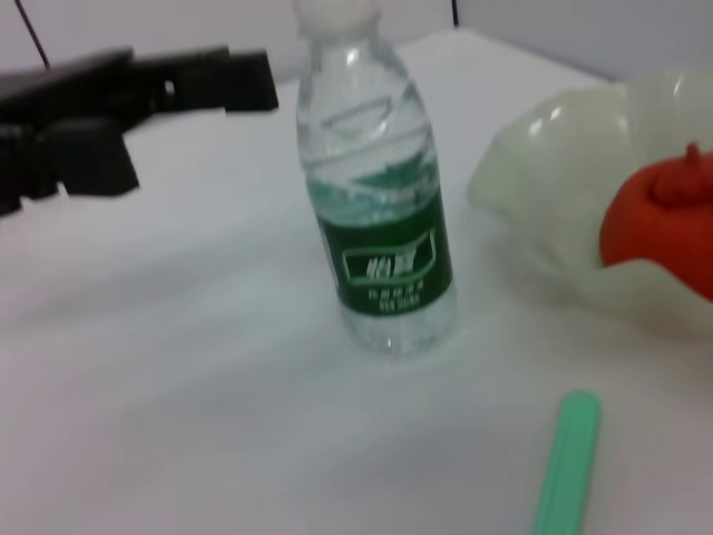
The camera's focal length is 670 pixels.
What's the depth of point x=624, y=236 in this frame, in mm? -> 320
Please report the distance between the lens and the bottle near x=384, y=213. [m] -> 0.285
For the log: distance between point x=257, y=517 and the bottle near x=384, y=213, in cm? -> 13.5
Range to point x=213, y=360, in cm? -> 35.8
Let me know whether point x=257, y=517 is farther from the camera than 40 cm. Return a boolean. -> false
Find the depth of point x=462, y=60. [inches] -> 25.2
